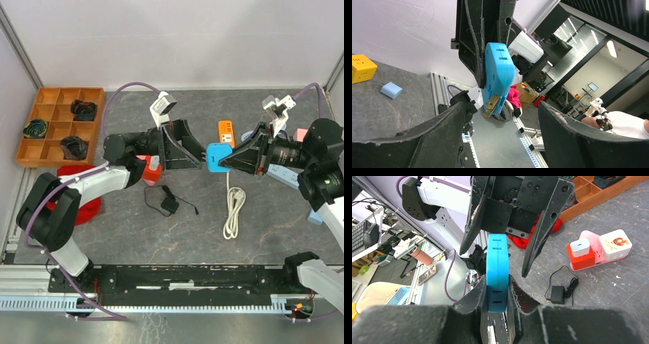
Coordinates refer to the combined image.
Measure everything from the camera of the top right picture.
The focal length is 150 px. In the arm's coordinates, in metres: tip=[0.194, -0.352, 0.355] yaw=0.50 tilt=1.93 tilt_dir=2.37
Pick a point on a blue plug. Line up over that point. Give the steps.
Blue plug: pixel (498, 75)
Where the gripper would land: (499, 104)
Offset right in the picture ≈ -0.021 m
Offset up in the picture ≈ -0.012 m, after correcting for the viewing angle (in raw pixels, the point is above the landing spot)
Picture right, in the arm's axes = (cos(yaw), sin(yaw)) = (cos(0.50), sin(0.50)) = (0.878, 0.479)
Picture up, in the arm's axes = (-sin(yaw), cos(yaw)) = (-0.479, 0.878)
Move = offset right × picture right + offset up × picture up = -0.021 × (0.878, 0.479) + (-0.012) × (-0.479, 0.878) = (-0.013, -0.021) m
New position = tip + move = (0.194, -0.352) + (-0.013, -0.021) = (0.181, -0.373) m
Length of the move = √((-0.013)² + (-0.021)²) = 0.025 m
Lined up before the move (within 0.02 m)? 0.025 ≥ 0.02, so no
